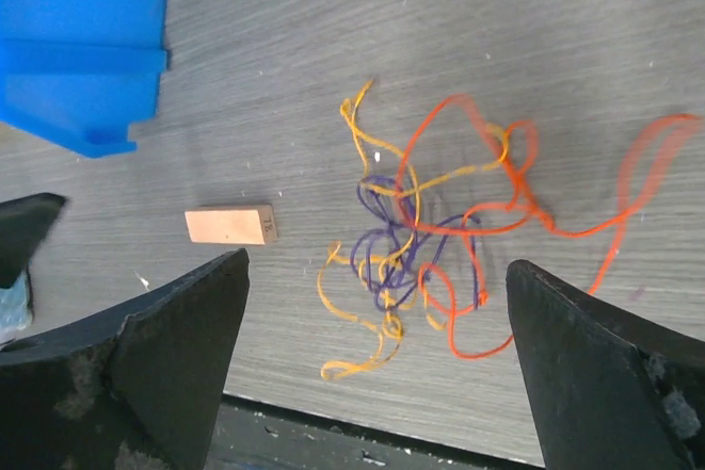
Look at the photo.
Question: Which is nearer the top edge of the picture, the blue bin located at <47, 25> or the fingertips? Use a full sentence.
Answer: The blue bin located at <47, 25> is nearer the top of the picture than the fingertips.

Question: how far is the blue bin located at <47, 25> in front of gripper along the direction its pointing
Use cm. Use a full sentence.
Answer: Moving straight along its axis, the tool tip reaches the level of the blue bin after 16.1 cm.

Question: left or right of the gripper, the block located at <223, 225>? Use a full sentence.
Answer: Horizontally, the block located at <223, 225> is offset from the gripper to the left.

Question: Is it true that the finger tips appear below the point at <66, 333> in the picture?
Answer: No.

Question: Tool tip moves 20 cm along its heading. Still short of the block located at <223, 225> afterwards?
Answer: no

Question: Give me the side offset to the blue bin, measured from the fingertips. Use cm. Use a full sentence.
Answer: The left/right displacement of the blue bin relative to the tool tip is 18.5 cm to the left.

